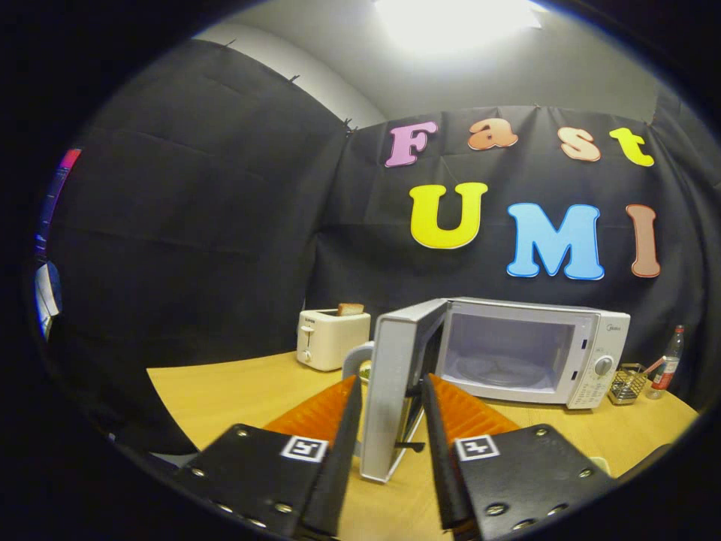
the light wooden table at column 246, row 391 camera distance: 42.9 cm
more remote of the white toaster at column 331, row 338 and the surface at column 359, row 299: The surface at column 359, row 299
the surface at column 405, row 188 camera depth: 100.9 cm
camera depth of the surface at column 542, row 188: 66.5 cm
the surface at column 514, row 216 or the surface at column 339, row 130 in front: The surface at column 514, row 216
